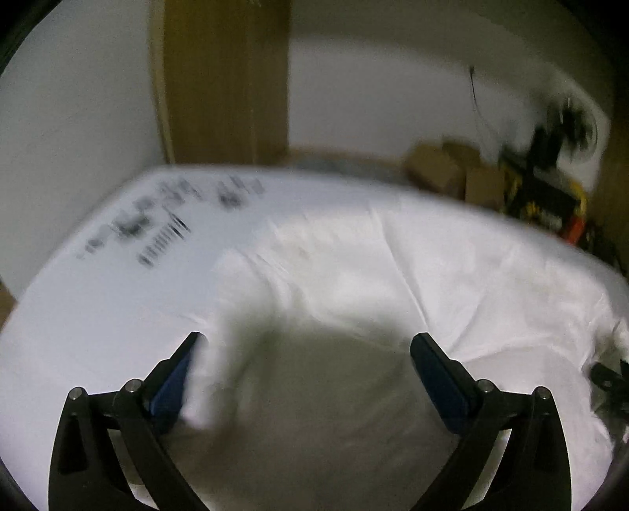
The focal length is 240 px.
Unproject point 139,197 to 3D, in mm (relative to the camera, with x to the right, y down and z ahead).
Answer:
(-309, -119, 341)

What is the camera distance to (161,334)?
17.1 cm

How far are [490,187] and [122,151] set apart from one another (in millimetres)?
1435

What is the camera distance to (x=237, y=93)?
741 millimetres

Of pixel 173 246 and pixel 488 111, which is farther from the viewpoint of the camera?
pixel 488 111

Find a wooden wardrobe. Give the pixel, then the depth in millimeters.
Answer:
(223, 79), 621 millimeters

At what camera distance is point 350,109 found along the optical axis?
1.27 metres

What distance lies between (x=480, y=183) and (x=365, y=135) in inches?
31.17

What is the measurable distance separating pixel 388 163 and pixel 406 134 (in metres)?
0.24

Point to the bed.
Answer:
(91, 307)

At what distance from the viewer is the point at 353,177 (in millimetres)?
1200

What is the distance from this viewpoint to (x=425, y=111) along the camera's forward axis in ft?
3.75

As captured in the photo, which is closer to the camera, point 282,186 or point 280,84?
point 282,186

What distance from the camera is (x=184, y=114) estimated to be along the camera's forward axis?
52.0 centimetres

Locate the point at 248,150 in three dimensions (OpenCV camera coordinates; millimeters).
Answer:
(-289, -518, 994)

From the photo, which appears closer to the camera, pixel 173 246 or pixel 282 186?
pixel 173 246

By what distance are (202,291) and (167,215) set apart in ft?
0.54

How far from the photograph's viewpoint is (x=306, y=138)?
1471 mm

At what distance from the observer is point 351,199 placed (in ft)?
1.07
